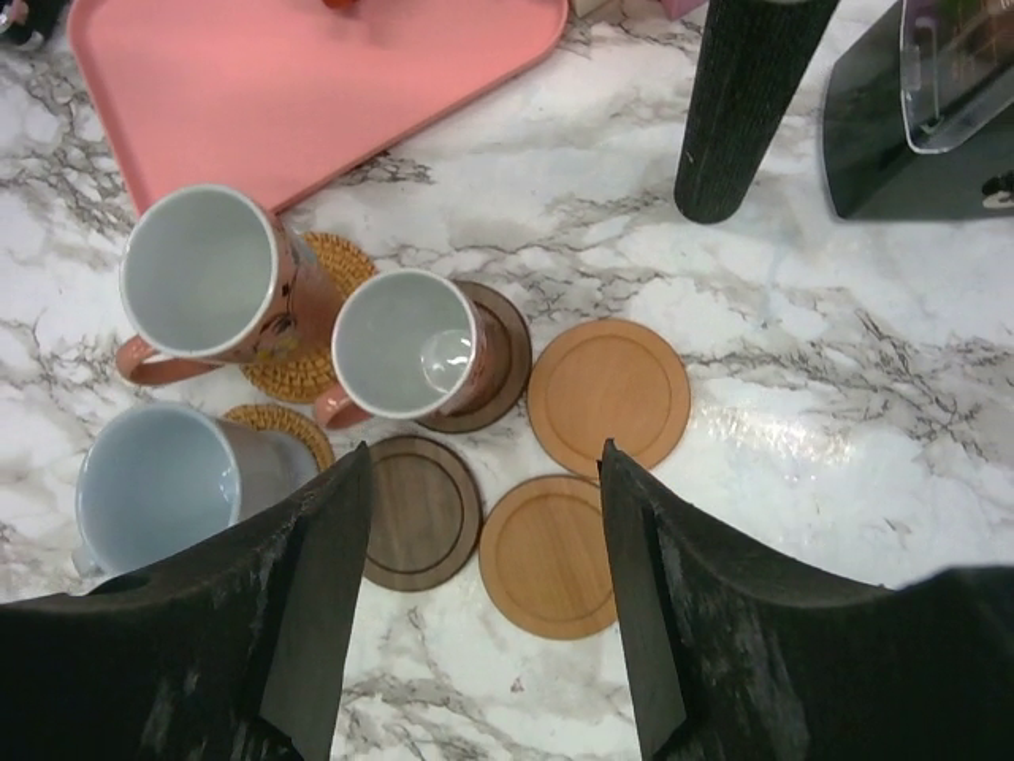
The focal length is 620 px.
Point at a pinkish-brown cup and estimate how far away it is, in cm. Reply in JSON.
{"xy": [224, 286], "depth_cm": 34.0}
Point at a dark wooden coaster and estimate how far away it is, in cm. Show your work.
Position in the image: (428, 503)
Edges: (421, 590), (429, 439)
Apparent size = sqrt((429 - 421)**2 + (590 - 439)**2) = 151 px
Actual size ~ 8.6 cm
Distance from the camera = focal length * actual size / apparent size = 620 * 8.6 / 151 = 35.3 cm
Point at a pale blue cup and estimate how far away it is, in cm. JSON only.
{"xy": [170, 476], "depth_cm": 32.3}
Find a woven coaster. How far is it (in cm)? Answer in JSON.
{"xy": [297, 381], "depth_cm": 38.3}
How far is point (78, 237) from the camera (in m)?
0.43
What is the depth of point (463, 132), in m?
0.39
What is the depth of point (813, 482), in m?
0.33
